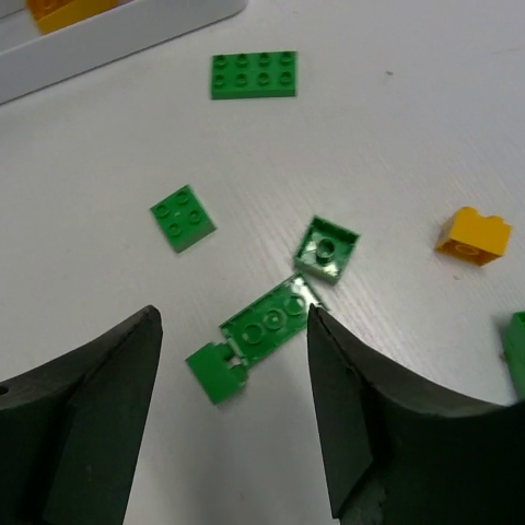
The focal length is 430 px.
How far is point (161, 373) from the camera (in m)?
0.283
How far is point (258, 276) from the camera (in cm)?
28.8
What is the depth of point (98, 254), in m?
0.305
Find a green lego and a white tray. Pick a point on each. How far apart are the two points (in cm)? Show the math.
Green lego: pixel (245, 76), depth ≈ 30.7 cm
White tray: pixel (2, 60), depth ≈ 30.3 cm
Difference across the image ≈ 17.4 cm
Depth difference = 30.7 - 30.3 = 0.4 cm
Straight-line distance = √(difference across the image² + depth difference²) = √(17.4² + 0.4²) = 17.4 cm
